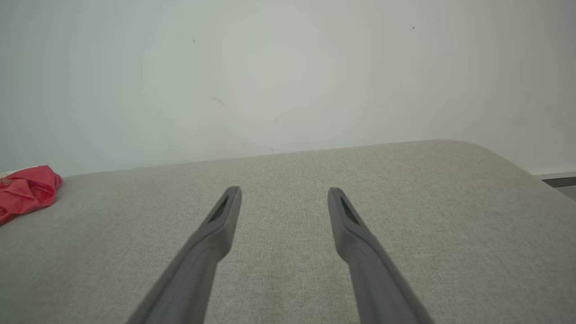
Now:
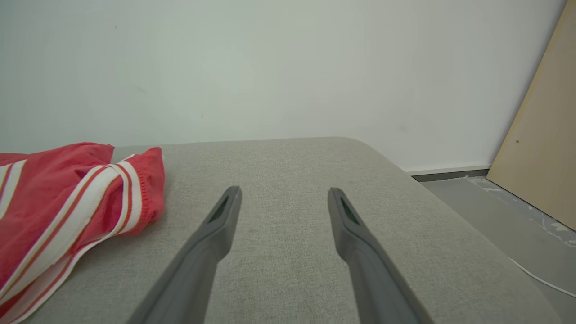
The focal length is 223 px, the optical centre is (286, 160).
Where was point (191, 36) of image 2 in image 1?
[267, 39]
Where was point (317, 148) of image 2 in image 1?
[427, 159]
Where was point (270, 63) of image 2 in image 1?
[353, 56]
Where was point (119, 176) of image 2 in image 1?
hidden
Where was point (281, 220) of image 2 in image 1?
[412, 277]
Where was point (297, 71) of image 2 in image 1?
[385, 61]
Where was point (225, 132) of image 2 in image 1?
[302, 136]
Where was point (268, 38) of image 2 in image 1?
[351, 27]
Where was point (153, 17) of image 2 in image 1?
[230, 25]
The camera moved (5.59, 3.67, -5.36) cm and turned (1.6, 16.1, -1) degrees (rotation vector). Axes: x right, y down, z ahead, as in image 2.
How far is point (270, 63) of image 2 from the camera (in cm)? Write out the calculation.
In image 1: (353, 56)
Lens distortion: small
With the camera's turn undone = (353, 56) rotated by (-1.6, -16.1, 1) degrees = (290, 68)
Disparity in x = 290 − 270 = 20 px
Pixels from centre = 290 − 286 = 4 px
Depth = (focal length × move right − pixels from centre × move ahead) ÷ disparity = (223 × 5.59 − 4 × (-5.36)) ÷ 20 = (1246.57 − (-21.44)) ÷ 20 = 1268.01 ÷ 20 = 63.4 cm
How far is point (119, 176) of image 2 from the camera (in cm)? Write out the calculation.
In image 1: hidden, so can't triangulate
Estimated depth ≈ 20.7 cm
